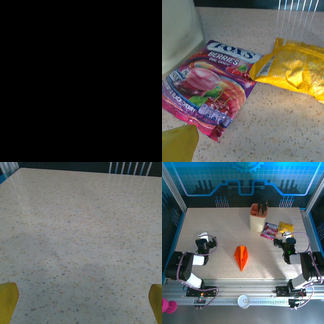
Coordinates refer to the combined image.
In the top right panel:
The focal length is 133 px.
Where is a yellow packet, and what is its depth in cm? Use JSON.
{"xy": [304, 72], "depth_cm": 17.1}
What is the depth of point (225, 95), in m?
0.163
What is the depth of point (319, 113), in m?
0.181
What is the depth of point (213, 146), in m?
0.151
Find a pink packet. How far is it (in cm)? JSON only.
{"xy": [208, 89], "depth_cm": 16.5}
